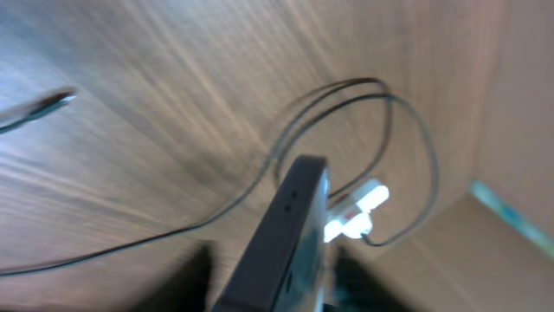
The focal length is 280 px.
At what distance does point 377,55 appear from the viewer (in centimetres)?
33.6

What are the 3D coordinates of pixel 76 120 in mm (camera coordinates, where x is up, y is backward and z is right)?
(30, -238, -172)

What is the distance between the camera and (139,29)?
21.7 centimetres

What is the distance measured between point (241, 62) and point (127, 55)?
97 mm

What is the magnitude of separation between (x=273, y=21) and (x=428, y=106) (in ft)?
1.026

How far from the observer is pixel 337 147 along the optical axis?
414 mm

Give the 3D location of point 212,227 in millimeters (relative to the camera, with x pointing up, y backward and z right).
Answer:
(-102, -405, -94)

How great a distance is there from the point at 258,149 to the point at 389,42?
0.664 ft

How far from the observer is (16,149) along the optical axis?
0.232 metres

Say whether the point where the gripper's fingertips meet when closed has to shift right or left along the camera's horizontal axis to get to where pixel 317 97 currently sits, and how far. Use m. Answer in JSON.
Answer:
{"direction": "right", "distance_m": 0.048}

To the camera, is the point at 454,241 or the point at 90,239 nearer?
the point at 90,239

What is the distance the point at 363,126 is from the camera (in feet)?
1.342

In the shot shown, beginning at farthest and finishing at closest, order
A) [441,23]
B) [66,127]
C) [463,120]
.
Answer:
[463,120] → [441,23] → [66,127]

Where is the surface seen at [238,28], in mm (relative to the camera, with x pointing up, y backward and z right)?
(113, -247, -35)

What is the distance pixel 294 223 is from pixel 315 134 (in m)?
0.298

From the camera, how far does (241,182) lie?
372 millimetres

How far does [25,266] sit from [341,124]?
0.410m

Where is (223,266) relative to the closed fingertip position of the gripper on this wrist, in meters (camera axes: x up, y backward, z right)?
(-0.156, -0.388, -0.093)

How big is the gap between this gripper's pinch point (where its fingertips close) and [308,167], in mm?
35

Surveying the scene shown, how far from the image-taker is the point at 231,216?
0.408 m

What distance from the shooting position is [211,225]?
40.2 centimetres

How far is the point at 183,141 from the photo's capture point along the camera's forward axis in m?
0.296

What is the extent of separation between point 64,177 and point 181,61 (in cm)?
15.9

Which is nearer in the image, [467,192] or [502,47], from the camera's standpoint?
[502,47]

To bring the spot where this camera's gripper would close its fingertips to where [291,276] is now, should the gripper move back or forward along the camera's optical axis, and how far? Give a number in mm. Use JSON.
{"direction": "back", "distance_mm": 19}

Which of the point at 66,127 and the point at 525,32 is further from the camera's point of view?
the point at 525,32

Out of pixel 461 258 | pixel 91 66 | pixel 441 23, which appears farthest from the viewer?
pixel 461 258
